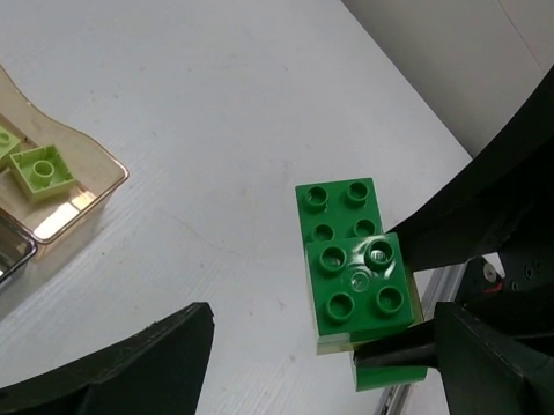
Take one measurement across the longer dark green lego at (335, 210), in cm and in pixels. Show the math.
Actual span ≈ 3.1 cm
Edges: (298, 215), (378, 205)
Span in pixels = √((378 − 298)² + (215 − 205)²) = 81 px
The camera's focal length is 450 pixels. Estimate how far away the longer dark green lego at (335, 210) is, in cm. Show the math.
Distance = focal length × actual span ÷ span in pixels = 450 × 3.1 ÷ 81 = 17.2 cm
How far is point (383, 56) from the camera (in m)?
0.66
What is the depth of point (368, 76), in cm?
62.4
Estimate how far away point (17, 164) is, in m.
0.32
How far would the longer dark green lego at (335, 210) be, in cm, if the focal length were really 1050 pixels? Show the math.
Distance = focal length × actual span ÷ span in pixels = 1050 × 3.1 ÷ 81 = 40.2 cm
